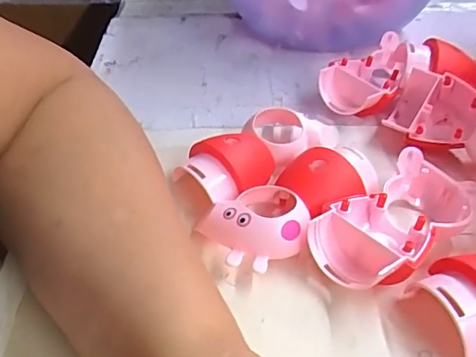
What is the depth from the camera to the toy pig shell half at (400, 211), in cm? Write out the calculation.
Opposite edges: (325, 276), (448, 175)
True span across the view ≈ 8.5 cm
Apparent span = √((448 − 325)² + (276 − 175)²) = 159 px
Focal length ≈ 470 px
Distance = focal length × true span ÷ apparent span = 470 × 8.5 ÷ 159 = 25.1 cm
